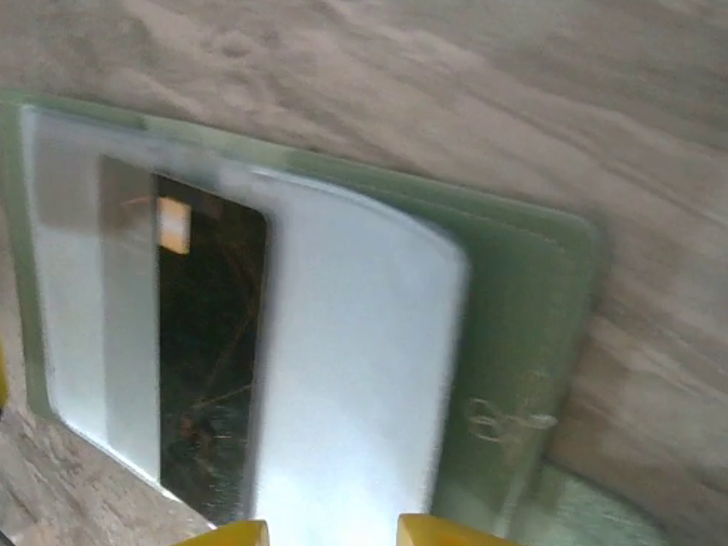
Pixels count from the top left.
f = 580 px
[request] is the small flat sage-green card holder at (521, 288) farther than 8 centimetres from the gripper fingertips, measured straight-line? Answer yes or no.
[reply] No.
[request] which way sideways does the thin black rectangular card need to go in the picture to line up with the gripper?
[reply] Right.
